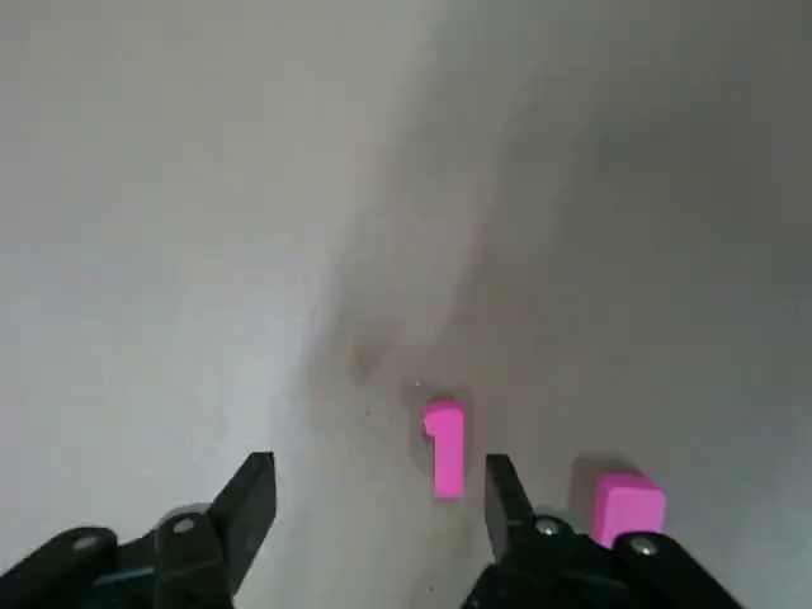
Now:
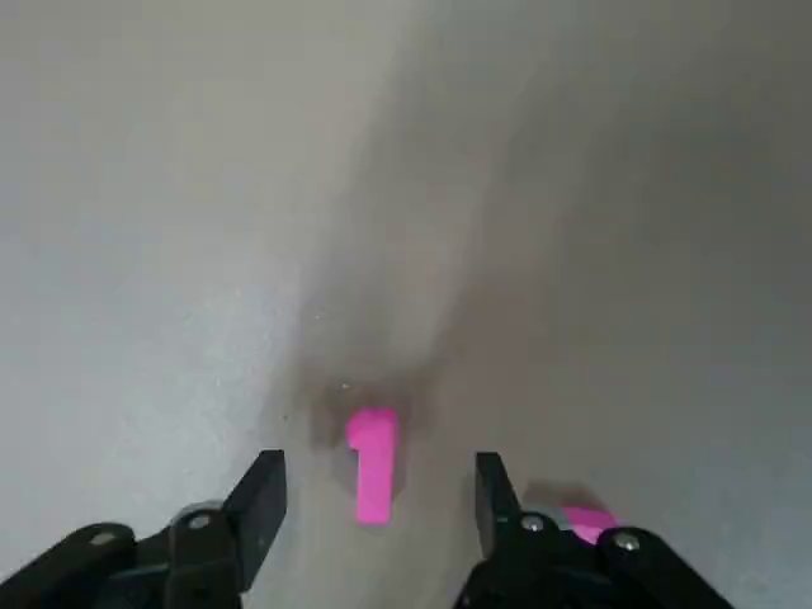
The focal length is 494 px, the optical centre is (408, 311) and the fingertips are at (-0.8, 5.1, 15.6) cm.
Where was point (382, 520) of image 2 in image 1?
[456, 495]
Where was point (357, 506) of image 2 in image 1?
[434, 484]
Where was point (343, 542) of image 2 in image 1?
[422, 516]
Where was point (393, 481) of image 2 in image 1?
[464, 461]
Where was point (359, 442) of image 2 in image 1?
[433, 429]
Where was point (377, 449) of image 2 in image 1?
[448, 435]
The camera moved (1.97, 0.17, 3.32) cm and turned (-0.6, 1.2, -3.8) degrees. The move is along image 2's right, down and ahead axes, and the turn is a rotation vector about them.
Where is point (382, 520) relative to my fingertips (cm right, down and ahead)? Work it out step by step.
Match in image 1: (456, 495)
Lens distortion: small
Without the rotation = (456, 495) rotated by (0.6, -1.2, 3.8) degrees = (433, 491)
Parallax in x = 433 - 382 = 51 px
Pixels from centre = 433 - 408 = 25 px
Depth = (focal length * move right - pixels from centre * move ahead) / parallax = (494 * 1.97 - 25 * 3.32) / 51 = (973.18 - 83) / 51 = 890.18 / 51 = 17.5 cm
Right of the camera = (x - centre x) * depth / focal length = (382 - 408) * 17.5 / 494 = -0.9 cm
Down from the camera = (y - centre y) * depth / focal length = (520 - 311) * 17.5 / 494 = 7.4 cm
From the fingertips = (right, down, depth) - fingertips = (-0.9, 7.4, 17.5) - (-0.8, 5.1, 15.6) = (-0.1, 2.3, 1.9) cm
Is that point where the fingertips would close? no
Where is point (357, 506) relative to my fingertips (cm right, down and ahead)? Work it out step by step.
Match in image 1: (434, 484)
Lens distortion: small
Without the rotation = (434, 484) rotated by (0.6, -1.2, 3.8) degrees = (412, 479)
Parallax in x = 412 - 357 = 55 px
Pixels from centre = 412 - 408 = 4 px
Depth = (focal length * move right - pixels from centre * move ahead) / parallax = (494 * 1.97 - 4 * 3.32) / 55 = (973.18 - 13.28) / 55 = 959.9 / 55 = 17.5 cm
Right of the camera = (x - centre x) * depth / focal length = (357 - 408) * 17.5 / 494 = -1.8 cm
Down from the camera = (y - centre y) * depth / focal length = (506 - 311) * 17.5 / 494 = 6.9 cm
From the fingertips = (right, down, depth) - fingertips = (-1.8, 6.9, 17.5) - (-0.8, 5.1, 15.6) = (-1.0, 1.8, 1.9) cm
Is that point where the fingertips would close? no
